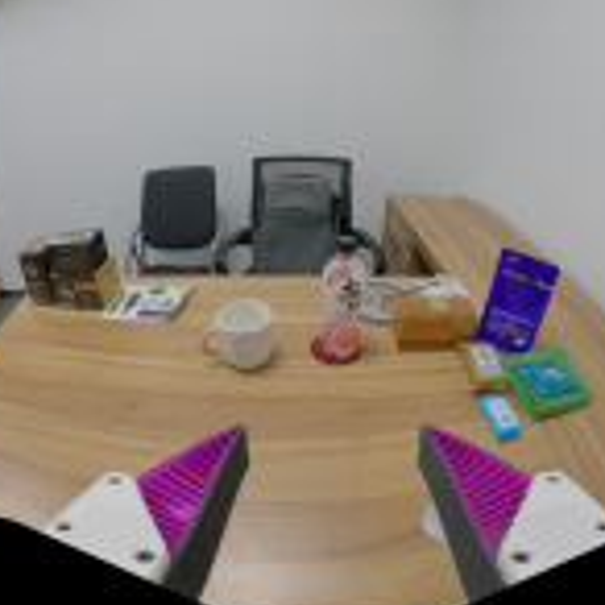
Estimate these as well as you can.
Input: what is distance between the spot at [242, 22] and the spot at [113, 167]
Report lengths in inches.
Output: They're about 40.6 inches apart.
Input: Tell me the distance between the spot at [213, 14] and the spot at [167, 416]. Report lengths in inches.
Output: Best guess: 71.1 inches.
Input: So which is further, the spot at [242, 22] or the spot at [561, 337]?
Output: The spot at [242, 22] is the farther one.
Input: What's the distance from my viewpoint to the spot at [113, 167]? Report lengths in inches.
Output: Somewhere near 67.9 inches.
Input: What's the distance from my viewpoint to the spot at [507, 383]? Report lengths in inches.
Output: Close to 20.6 inches.
